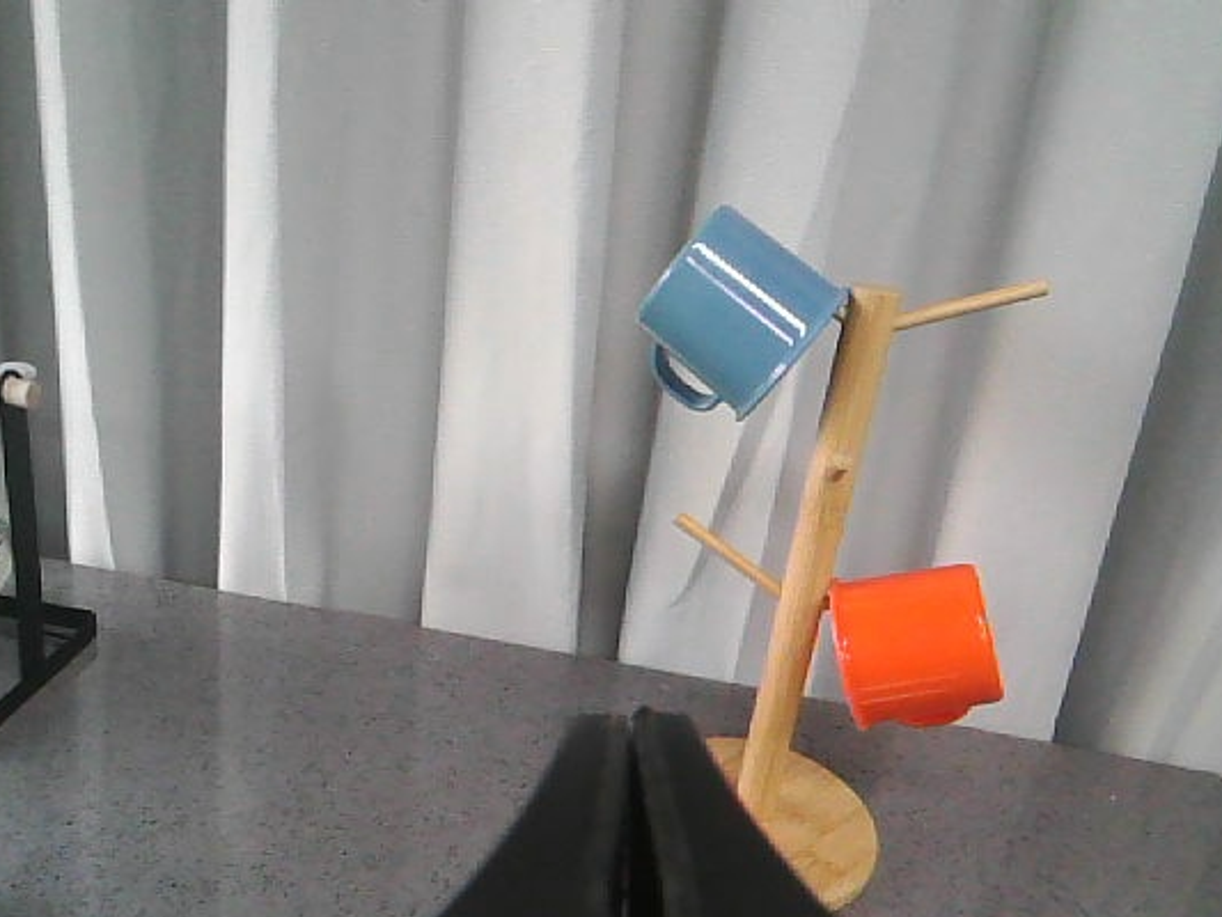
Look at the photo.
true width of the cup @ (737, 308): 66 millimetres
